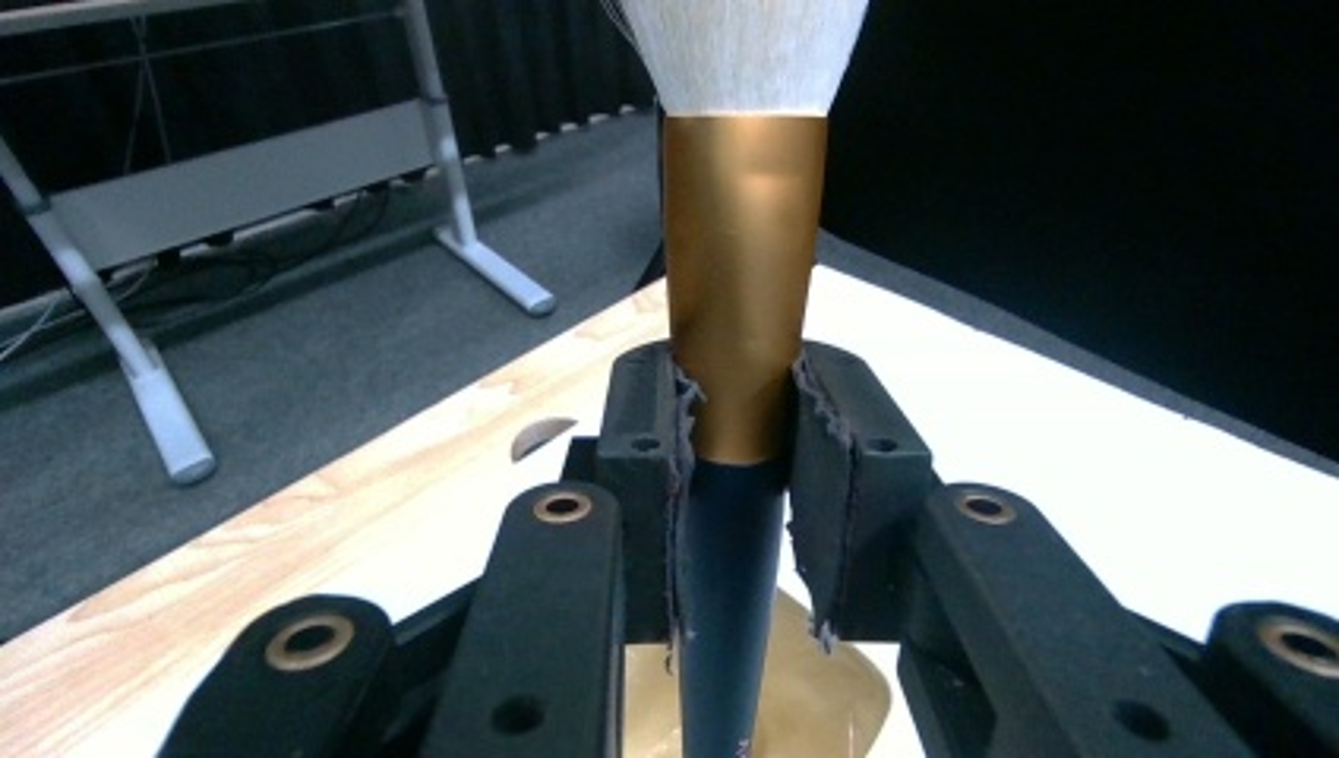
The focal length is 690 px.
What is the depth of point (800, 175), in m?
0.082
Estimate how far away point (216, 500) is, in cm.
120.3
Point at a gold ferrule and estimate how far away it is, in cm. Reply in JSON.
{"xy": [740, 159], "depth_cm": 8.0}
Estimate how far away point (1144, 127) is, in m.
0.715
